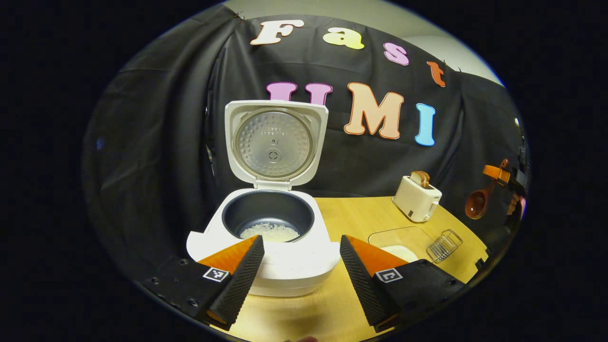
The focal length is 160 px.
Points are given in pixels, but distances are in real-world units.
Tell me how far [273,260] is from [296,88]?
2.272ft

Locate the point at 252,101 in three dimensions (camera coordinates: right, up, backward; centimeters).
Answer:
(-10.4, 17.2, -27.0)

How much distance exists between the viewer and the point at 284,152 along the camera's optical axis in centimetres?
35.1

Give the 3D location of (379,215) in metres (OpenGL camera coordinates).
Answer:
(0.326, -0.199, -0.559)

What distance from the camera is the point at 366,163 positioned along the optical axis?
730mm

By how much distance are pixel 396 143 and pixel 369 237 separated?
1.842 ft

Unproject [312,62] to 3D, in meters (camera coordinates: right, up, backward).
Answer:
(0.045, 0.583, -0.515)

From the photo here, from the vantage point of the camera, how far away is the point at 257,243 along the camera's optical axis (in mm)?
124

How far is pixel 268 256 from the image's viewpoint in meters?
0.159

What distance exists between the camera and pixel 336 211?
0.582 meters

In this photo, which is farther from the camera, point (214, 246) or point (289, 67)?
point (289, 67)

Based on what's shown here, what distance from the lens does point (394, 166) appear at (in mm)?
721

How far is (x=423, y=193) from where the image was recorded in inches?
17.98

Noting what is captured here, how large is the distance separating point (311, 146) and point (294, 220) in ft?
0.722

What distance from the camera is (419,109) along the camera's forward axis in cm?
56.4

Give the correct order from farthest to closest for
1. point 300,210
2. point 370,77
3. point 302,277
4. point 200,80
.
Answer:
point 370,77
point 200,80
point 300,210
point 302,277

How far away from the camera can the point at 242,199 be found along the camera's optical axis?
1.104 feet

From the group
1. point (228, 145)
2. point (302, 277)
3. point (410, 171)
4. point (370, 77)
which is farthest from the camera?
point (410, 171)

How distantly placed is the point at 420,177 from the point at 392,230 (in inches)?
12.57

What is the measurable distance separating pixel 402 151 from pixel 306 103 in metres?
0.662

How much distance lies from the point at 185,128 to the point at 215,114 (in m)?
0.157

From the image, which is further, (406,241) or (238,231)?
(406,241)

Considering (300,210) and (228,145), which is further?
(300,210)
